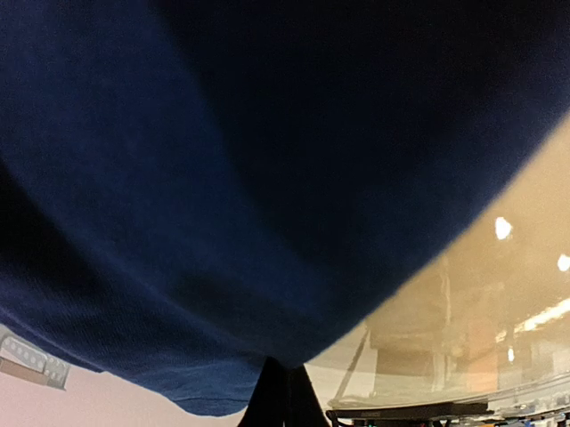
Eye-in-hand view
What's the depth to the point at [134, 398] (centimeters)? Number only.
32.9

What's the depth to the point at [148, 351] (centimeters)? Number only.
8.7

What's the depth to the point at [240, 305] (centimeters)? Number only.
7.2

What's the depth to the point at [200, 350] (centimeters)? Number only.
8.7

What's the depth to the point at [52, 221] (centimeters)? Number only.
5.7

What's the depth to the point at [203, 336] (centimeters)? Number only.
8.4

Work out how far the point at [76, 198] is from the camera's viewpoint. I need it in centimeters. Number only.
5.4

